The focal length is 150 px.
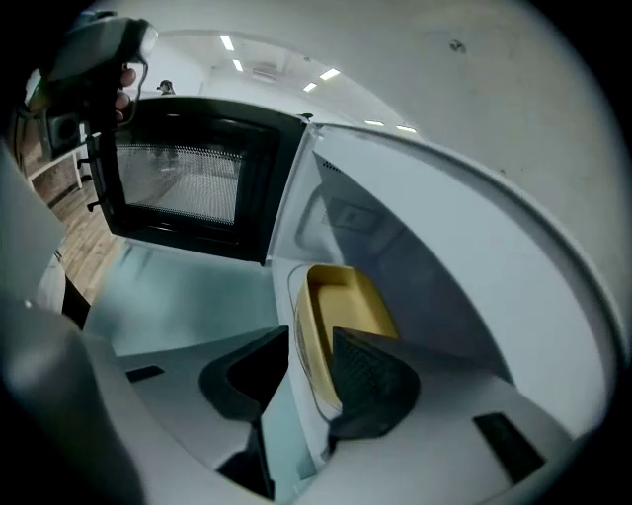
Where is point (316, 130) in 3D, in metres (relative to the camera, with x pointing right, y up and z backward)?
(0.003, 0.135, -0.136)

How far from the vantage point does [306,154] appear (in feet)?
0.508

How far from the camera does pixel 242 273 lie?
266 millimetres

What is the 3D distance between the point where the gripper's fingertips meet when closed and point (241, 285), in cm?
19.4

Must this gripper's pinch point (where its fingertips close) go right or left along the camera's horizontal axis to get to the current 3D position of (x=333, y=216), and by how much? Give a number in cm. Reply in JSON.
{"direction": "right", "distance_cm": 3.8}

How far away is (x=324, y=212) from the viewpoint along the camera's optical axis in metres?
0.224

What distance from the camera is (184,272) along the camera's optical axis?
221 millimetres

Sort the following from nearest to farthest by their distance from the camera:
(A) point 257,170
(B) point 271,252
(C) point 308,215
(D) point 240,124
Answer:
(D) point 240,124, (A) point 257,170, (C) point 308,215, (B) point 271,252

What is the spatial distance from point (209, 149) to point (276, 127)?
0.092 metres

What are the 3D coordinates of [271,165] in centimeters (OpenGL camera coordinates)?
(-5.4, 11.2, -16.8)

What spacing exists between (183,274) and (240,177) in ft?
0.667

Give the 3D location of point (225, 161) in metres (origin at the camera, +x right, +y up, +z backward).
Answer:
(-0.115, 0.120, -0.158)

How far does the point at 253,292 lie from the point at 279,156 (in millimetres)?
222

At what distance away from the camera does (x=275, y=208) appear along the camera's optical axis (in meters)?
0.214

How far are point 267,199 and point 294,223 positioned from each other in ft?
0.182

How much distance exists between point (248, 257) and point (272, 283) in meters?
0.070

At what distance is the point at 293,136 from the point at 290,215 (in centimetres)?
10.7

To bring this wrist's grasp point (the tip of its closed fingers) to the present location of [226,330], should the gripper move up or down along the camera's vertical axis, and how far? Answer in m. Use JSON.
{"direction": "down", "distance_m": 0.069}

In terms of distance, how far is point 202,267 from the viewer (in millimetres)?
242

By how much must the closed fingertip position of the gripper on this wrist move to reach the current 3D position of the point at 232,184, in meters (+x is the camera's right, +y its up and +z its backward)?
(-0.107, 0.150, -0.076)

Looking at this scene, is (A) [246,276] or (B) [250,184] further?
(A) [246,276]

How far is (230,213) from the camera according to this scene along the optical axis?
0.213 meters

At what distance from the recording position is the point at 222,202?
201 mm

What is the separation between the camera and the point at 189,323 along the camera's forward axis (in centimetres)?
18.3

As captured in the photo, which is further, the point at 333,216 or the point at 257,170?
the point at 333,216

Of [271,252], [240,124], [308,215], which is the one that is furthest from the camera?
[271,252]

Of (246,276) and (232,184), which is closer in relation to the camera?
(232,184)
